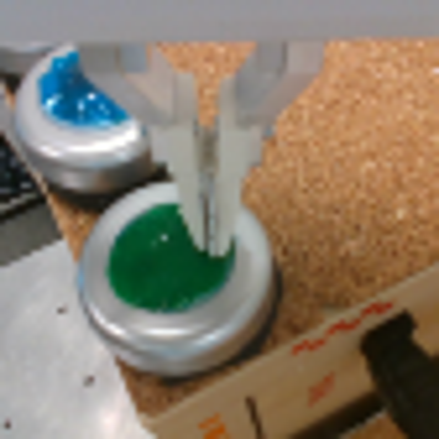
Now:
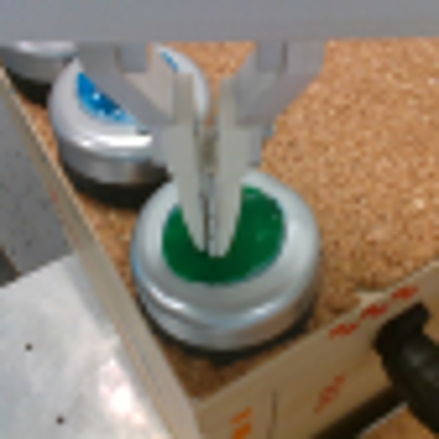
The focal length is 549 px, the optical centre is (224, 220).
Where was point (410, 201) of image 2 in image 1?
[390, 210]
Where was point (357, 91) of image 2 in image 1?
[351, 84]
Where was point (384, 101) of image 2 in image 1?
[378, 95]
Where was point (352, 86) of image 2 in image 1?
[346, 76]
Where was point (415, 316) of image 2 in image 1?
[399, 325]
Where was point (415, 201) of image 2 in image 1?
[396, 210]
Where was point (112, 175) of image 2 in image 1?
[74, 182]
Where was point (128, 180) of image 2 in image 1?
[92, 185]
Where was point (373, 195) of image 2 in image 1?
[352, 203]
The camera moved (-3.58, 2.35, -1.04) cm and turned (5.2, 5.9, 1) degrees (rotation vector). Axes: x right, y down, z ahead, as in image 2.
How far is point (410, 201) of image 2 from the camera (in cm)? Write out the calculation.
In image 1: (390, 210)
Lens distortion: small
Without the rotation = (390, 210) rotated by (-5.2, -5.9, -1) degrees = (330, 257)
Parallax in x = 330 - 410 = -80 px
Pixels from centre = 330 - 224 = 106 px
Depth = (focal length × move right - pixels from centre × move ahead) / parallax = (549 × (-3.58) - 106 × (-1.04)) / (-80) = (-1965.42 - (-110.24)) / (-80) = -1855.18 / (-80) = 23.2 cm
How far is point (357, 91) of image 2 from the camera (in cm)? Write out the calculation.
In image 1: (351, 84)
Lens distortion: small
Without the rotation = (351, 84) rotated by (-5.2, -5.9, -1) degrees = (289, 136)
Parallax in x = 289 - 357 = -68 px
Pixels from centre = 289 - 224 = 65 px
Depth = (focal length × move right - pixels from centre × move ahead) / parallax = (549 × (-3.58) - 65 × (-1.04)) / (-68) = (-1965.42 - (-67.6)) / (-68) = -1897.82 / (-68) = 27.9 cm
